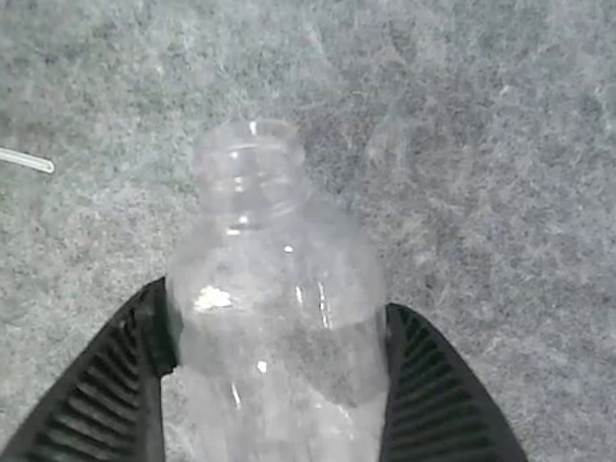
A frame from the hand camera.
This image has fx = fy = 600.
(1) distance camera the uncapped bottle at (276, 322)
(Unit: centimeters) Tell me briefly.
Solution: In this image, the depth of the uncapped bottle at (276, 322) is roughly 12.2 cm.
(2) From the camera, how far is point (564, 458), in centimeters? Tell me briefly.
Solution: Point (564, 458) is at a depth of 18.5 cm.
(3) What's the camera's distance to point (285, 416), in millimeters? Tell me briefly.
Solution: The depth of point (285, 416) is 127 mm.
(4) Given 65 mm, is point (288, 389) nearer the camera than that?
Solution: No
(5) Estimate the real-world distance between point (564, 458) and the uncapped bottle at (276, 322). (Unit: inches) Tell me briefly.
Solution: From point (564, 458) to the uncapped bottle at (276, 322) it is 4.6 in.
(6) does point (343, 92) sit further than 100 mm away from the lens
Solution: Yes
